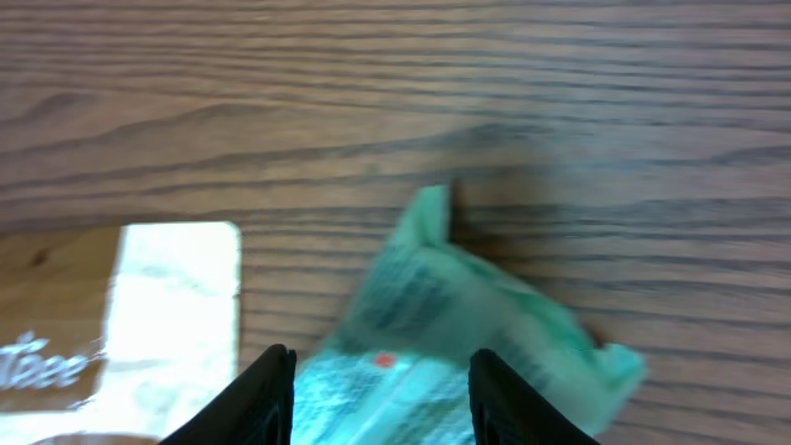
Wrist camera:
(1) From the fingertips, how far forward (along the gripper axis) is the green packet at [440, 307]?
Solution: 1.8 cm
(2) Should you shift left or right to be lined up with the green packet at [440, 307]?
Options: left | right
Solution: right
